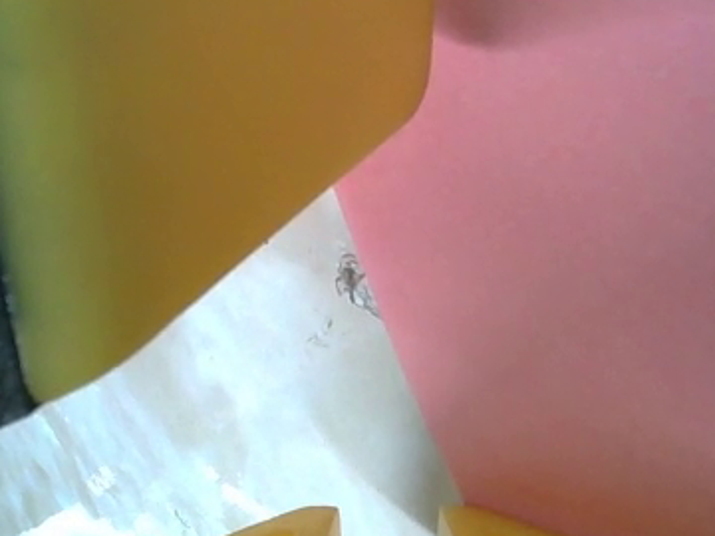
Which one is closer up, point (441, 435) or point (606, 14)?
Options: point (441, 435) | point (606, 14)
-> point (606, 14)
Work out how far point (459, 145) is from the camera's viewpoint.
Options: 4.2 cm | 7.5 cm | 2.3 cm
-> 7.5 cm
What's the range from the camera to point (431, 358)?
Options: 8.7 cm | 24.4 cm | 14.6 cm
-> 8.7 cm
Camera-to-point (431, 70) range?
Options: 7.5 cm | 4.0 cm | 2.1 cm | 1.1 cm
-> 7.5 cm
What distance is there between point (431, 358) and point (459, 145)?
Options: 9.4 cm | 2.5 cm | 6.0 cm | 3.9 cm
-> 2.5 cm
